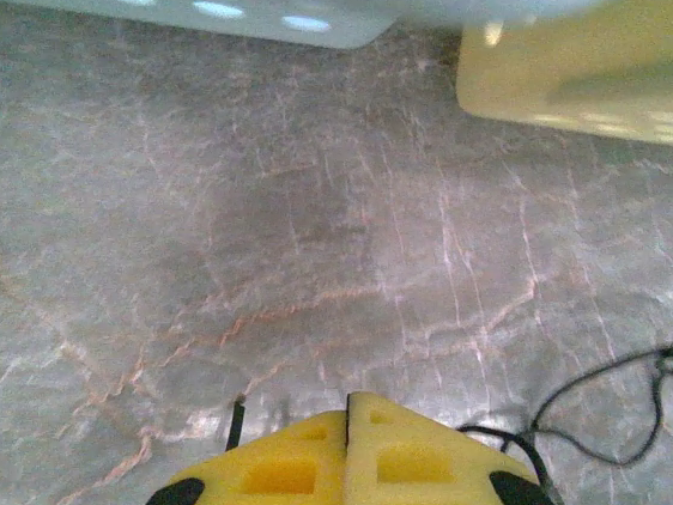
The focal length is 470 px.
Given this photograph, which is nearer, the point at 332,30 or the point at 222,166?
the point at 332,30

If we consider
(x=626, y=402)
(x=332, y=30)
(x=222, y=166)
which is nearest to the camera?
(x=332, y=30)

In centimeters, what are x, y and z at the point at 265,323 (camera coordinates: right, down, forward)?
(-1.7, 1.7, 11.5)

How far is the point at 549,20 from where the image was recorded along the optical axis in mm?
67

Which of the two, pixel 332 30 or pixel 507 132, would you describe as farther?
pixel 507 132

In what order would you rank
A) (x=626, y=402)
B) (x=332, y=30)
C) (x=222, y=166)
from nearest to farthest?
1. (x=332, y=30)
2. (x=222, y=166)
3. (x=626, y=402)

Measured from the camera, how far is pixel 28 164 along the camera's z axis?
101 mm

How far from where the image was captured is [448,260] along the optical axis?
11.9 centimetres

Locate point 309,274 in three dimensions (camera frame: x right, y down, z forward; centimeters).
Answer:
(-0.6, 0.5, 11.4)

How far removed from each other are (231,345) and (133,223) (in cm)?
3.7

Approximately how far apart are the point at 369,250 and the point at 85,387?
75 millimetres

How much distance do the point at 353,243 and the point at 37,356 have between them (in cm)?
7.8

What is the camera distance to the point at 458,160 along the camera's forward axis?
0.113m

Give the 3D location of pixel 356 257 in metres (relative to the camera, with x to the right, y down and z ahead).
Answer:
(0.005, 0.001, 0.115)

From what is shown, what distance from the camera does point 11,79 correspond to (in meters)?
0.097

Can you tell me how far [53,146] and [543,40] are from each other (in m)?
0.097

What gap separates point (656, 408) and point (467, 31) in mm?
121

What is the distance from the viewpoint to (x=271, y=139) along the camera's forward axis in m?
0.106

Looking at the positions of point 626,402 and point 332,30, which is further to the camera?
point 626,402

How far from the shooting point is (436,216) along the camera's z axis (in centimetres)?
11.6

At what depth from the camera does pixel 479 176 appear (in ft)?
0.378

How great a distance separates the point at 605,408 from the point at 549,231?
0.057 m

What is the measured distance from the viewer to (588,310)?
127 mm
